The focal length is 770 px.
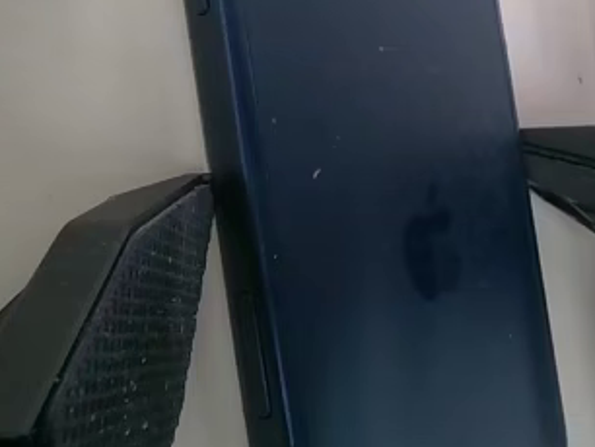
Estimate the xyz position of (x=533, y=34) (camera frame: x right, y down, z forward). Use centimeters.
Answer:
(5.6, -4.5, 17.4)

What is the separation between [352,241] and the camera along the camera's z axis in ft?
0.365

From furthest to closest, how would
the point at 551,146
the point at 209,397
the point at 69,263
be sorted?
the point at 551,146 > the point at 209,397 > the point at 69,263

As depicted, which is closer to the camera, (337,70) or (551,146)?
(337,70)

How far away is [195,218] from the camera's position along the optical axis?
0.097 metres

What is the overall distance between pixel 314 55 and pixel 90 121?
0.033 metres

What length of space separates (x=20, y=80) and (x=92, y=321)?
33 millimetres

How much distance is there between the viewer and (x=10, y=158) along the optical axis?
8.7 cm

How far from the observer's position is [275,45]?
4.08 inches

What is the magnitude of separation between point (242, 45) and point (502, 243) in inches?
2.66

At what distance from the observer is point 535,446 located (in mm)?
146

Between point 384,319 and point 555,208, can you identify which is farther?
point 555,208

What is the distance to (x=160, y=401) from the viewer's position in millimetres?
87

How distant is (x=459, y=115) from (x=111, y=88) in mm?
65

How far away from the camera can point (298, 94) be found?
10.6cm

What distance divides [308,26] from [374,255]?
35 mm

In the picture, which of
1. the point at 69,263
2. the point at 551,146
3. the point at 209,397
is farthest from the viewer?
the point at 551,146

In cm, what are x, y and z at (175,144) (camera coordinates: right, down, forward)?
(-1.5, -1.0, 9.9)

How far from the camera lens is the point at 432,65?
13.0 cm

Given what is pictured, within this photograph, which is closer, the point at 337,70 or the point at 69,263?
the point at 69,263

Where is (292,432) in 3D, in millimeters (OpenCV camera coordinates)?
(0, 26, 101)

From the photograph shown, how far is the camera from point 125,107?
9.7 centimetres
